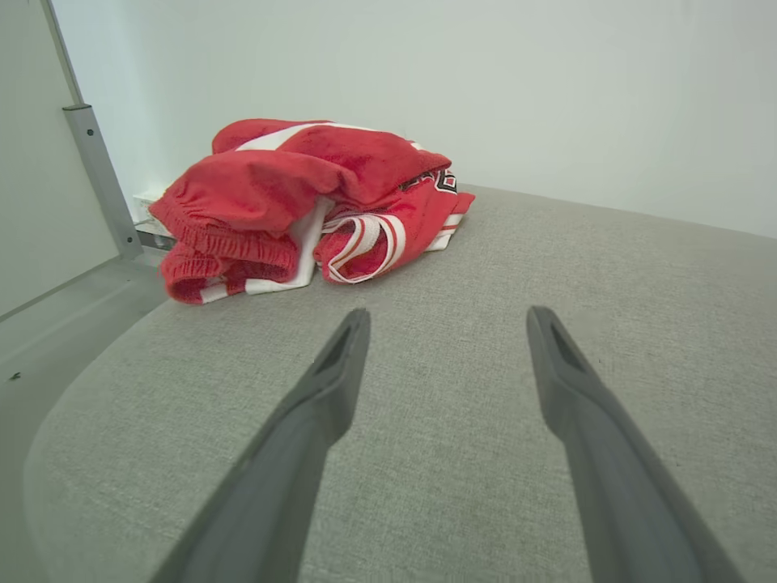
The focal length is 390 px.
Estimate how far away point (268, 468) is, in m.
0.065
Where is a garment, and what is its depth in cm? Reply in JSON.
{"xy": [244, 207], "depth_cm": 25.5}
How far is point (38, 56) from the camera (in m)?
0.633
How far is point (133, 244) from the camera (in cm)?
88.2
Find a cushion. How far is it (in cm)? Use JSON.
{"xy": [772, 346], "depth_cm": 26.8}
